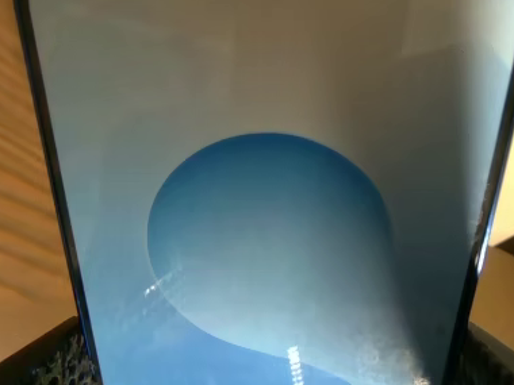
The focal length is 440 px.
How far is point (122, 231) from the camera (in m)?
0.077
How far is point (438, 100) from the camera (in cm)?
6.6
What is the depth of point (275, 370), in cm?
8.8
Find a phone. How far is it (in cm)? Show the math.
Location: (276, 85)
Edges: (53, 187), (498, 187)
Span in pixels = 498 - 53 = 445 px
True span ≈ 7.4 cm
Depth = focal length × true span / span in pixels = 440 × 7.4 / 445 = 7.3 cm
